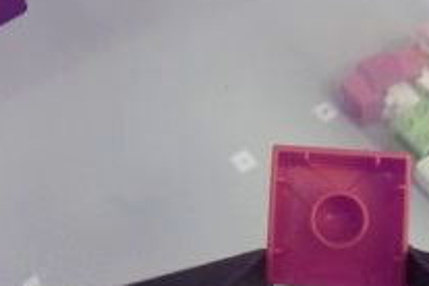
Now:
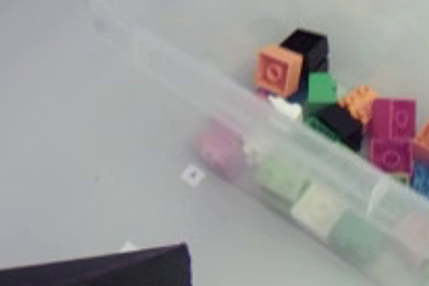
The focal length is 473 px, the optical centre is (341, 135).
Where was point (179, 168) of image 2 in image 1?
[311, 103]
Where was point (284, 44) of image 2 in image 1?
out of view
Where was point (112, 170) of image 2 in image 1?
[244, 88]
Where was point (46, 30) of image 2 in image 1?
out of view
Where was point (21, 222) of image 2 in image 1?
[135, 107]
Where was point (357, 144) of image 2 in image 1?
out of view
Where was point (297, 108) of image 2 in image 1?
out of view
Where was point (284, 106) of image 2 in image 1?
out of view
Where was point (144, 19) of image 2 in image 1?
out of view
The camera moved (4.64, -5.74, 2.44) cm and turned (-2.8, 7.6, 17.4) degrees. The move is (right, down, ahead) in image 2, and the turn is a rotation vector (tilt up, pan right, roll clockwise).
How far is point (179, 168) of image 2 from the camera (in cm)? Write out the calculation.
Match in image 1: (311, 103)
Lens distortion: too large to triangulate
Depth ≈ 38.1 cm
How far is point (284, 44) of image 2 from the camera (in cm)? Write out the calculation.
Match in image 1: out of view, so can't triangulate
Depth ≈ 39.6 cm
